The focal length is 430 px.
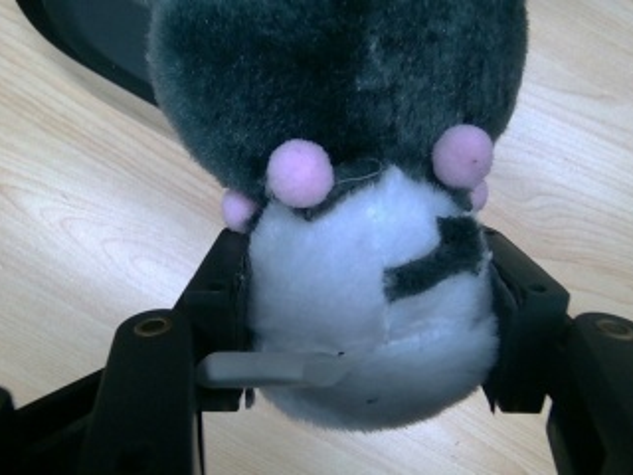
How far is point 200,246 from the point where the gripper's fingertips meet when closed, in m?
0.179

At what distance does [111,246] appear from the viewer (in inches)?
10.77

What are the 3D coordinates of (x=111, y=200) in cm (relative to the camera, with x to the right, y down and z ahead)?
(-12.9, -2.3, 27.1)

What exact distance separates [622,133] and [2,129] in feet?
1.257

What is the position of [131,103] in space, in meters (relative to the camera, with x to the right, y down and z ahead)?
(-0.114, -0.083, 0.266)

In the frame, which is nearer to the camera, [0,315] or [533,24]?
[533,24]

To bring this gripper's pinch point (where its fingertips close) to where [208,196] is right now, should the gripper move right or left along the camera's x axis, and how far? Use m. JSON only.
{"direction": "left", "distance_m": 0.077}

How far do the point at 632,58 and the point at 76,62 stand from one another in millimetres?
339

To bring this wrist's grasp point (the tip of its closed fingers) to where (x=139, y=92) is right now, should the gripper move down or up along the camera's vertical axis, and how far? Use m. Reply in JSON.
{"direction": "up", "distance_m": 0.094}

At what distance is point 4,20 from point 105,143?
0.318 ft

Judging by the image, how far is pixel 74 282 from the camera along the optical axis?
0.276m

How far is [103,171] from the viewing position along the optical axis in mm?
270

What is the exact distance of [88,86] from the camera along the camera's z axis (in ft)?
0.876

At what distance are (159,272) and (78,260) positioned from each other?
0.053 meters

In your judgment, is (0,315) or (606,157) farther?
(0,315)

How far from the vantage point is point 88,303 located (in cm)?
27.7

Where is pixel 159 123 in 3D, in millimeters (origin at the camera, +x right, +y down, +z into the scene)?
(-97, -70, 266)

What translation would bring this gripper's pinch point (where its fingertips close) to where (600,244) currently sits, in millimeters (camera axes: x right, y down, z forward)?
(165, -2, 149)

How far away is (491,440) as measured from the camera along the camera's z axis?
0.272 m

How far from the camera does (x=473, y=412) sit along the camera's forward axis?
271mm

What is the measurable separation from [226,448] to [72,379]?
110mm

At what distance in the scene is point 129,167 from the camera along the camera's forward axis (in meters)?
0.269

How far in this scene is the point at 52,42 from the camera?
0.795 feet

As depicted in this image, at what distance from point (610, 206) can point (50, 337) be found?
363mm
